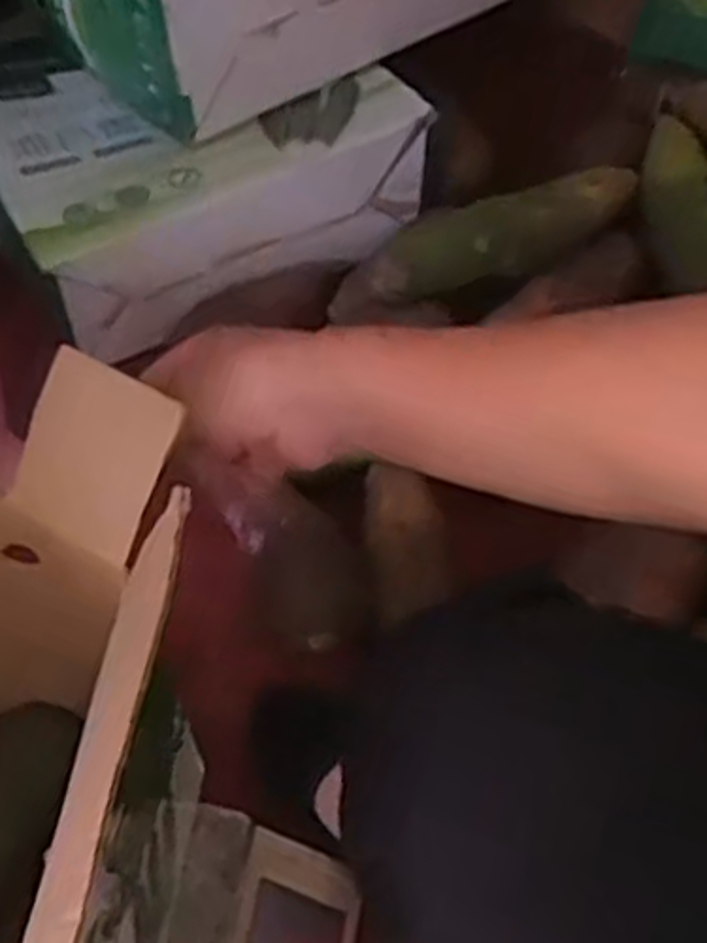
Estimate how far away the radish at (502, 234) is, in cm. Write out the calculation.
Edge pixels: (363, 268), (635, 193)
Physical size: about 21.7 cm
Apparent size = sqrt((635 - 363)^2 + (268 - 193)^2) = 282 px
Focal length: about 1090 px
Distance from the camera = focal length * physical size / apparent size = 1090 * 21.7 / 282 = 83.9 cm
